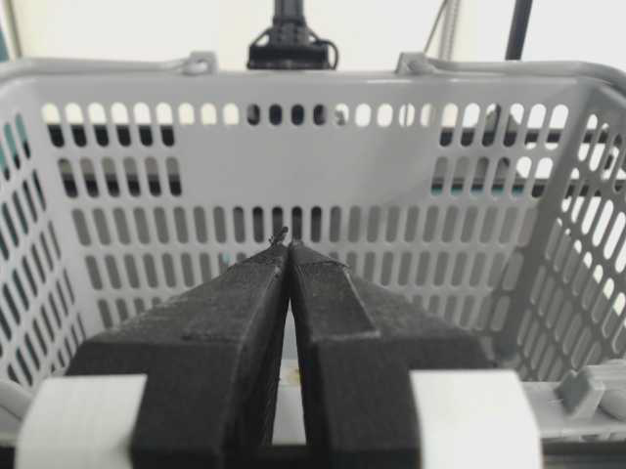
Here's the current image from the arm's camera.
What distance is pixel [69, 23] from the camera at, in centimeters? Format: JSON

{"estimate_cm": 97}

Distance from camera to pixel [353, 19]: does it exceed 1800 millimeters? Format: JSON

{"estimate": false}

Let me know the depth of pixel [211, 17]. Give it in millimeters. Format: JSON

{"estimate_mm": 963}

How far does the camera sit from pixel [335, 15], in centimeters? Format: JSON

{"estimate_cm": 98}

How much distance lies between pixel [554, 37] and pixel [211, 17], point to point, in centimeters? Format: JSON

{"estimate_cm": 60}

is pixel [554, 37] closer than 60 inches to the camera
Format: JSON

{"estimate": true}

